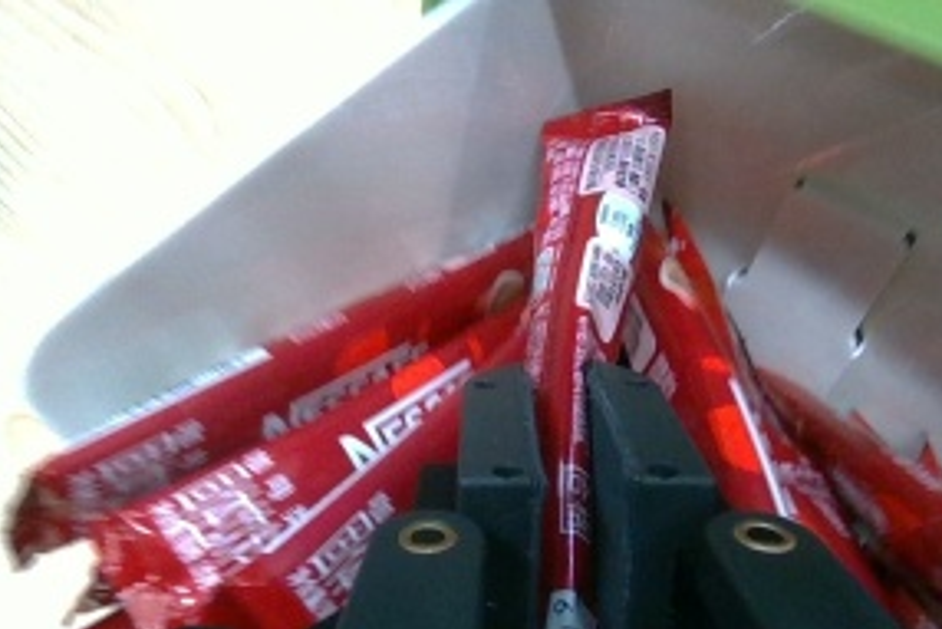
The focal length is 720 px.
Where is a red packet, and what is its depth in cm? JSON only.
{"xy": [317, 367], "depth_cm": 12.1}
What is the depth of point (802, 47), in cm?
12.0
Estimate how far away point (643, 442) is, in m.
0.081
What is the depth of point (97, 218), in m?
0.252
